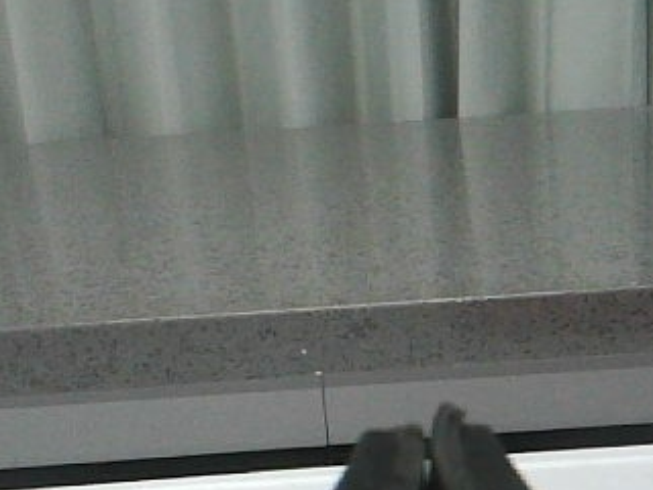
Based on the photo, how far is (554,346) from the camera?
21.37 inches

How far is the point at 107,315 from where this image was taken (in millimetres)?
568

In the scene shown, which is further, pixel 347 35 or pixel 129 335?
pixel 347 35

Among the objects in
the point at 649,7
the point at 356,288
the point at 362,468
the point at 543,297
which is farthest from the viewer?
the point at 649,7

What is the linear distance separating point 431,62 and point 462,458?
0.943m

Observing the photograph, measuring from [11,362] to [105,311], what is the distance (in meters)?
0.055

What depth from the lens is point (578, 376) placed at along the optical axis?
56.1cm

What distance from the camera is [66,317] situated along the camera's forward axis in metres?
0.571

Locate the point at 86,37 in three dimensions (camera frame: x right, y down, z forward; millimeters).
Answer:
(-245, -213, 1068)

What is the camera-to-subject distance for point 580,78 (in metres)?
0.999

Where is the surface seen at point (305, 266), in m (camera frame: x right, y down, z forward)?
(-0.013, 0.013, 0.620)

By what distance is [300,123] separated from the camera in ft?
3.422

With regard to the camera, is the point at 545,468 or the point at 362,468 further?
the point at 545,468

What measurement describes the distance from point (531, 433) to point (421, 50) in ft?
1.730

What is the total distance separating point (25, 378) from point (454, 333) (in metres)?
0.236

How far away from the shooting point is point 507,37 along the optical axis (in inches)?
39.17

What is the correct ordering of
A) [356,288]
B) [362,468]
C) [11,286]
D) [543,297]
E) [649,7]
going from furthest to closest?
[649,7], [11,286], [356,288], [543,297], [362,468]

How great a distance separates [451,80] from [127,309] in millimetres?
555

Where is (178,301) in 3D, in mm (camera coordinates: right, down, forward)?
(-83, 32, 579)

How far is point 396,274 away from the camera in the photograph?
587 millimetres

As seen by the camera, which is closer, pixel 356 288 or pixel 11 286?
pixel 356 288

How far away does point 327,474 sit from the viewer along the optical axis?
1.849ft

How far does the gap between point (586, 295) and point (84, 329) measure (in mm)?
273
